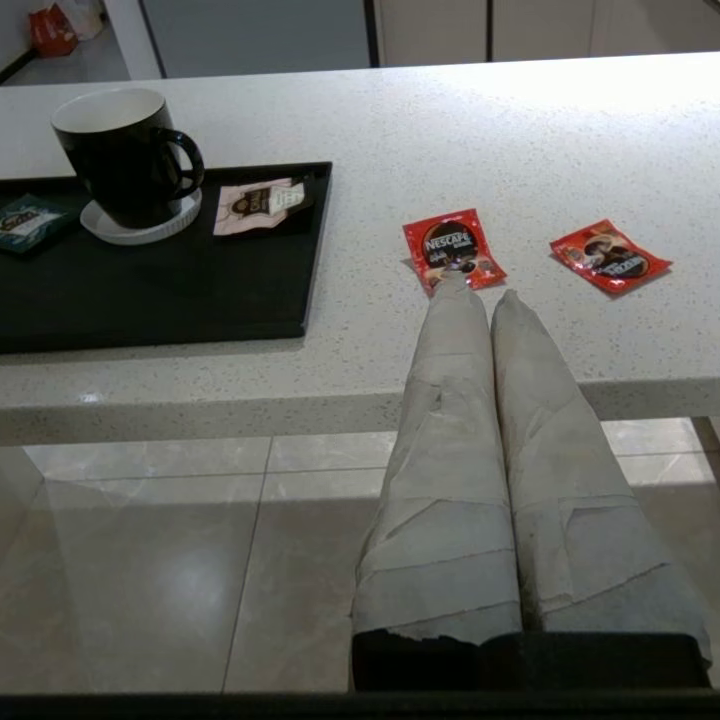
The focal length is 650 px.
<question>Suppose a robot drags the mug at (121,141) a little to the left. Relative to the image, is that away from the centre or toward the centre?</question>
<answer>Away from the centre</answer>
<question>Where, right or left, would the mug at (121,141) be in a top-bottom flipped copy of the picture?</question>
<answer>Left</answer>
